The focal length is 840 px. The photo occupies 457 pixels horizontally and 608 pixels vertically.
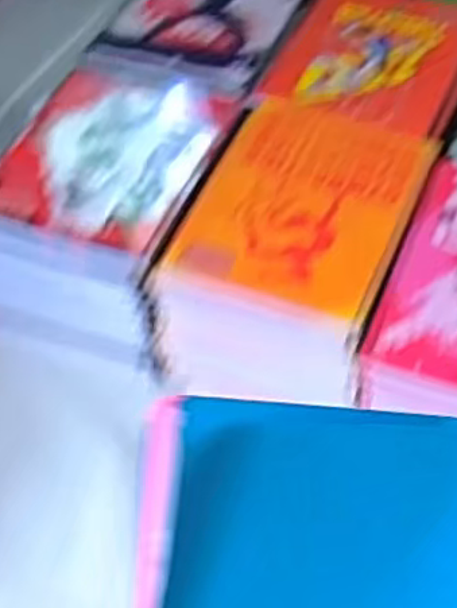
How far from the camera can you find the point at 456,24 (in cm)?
78.6

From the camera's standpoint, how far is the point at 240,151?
0.664m

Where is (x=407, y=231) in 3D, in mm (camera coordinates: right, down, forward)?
(129, -52, 609)

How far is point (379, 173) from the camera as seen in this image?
0.648 meters

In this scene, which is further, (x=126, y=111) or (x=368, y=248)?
(x=126, y=111)

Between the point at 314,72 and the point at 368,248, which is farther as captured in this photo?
the point at 314,72

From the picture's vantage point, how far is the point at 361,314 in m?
0.564

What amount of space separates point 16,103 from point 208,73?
0.262 m

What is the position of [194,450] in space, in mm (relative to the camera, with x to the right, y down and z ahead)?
(-10, 45, 257)

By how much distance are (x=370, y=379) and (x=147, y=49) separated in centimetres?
37.7

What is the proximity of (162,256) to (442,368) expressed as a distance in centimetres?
21.1

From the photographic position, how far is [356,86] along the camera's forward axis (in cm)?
71.8

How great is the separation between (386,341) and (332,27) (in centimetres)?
35.3

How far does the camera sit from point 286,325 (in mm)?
584

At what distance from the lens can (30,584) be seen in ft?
1.868

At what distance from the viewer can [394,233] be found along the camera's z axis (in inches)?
23.91

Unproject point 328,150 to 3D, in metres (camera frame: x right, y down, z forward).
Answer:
(0.078, -0.117, 0.662)

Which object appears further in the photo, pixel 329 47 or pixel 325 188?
pixel 329 47

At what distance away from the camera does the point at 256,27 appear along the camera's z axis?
77.4cm

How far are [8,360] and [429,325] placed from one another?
33.0cm

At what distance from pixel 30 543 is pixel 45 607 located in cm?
4.6
